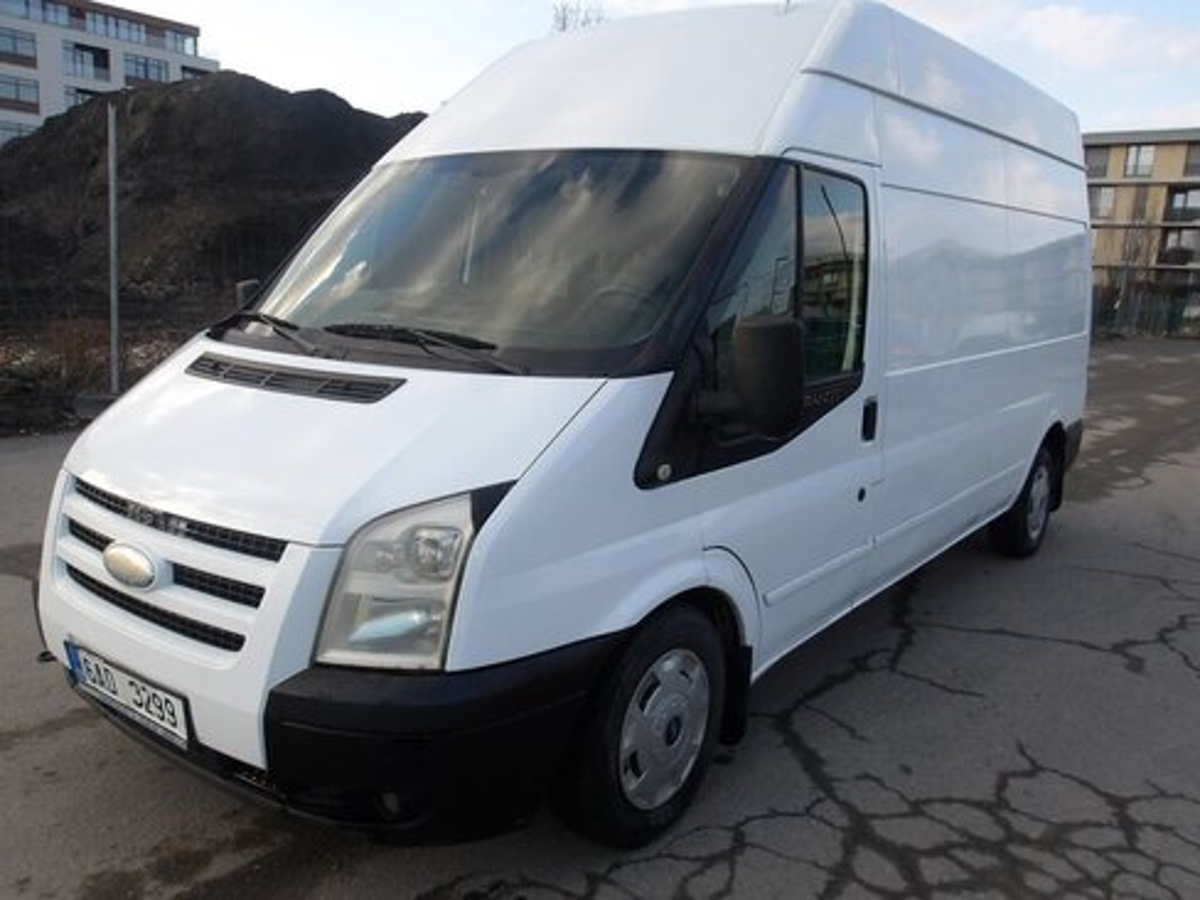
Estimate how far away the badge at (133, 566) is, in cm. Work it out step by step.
Opposite edges: (103, 553), (156, 580)
Physical size ≈ 13.8 cm
Apparent size = √((156 − 103)² + (580 − 553)²) = 59 px
Focal length ≈ 940 px
Depth = focal length × physical size ÷ apparent size = 940 × 13.8 ÷ 59 = 219.9 cm
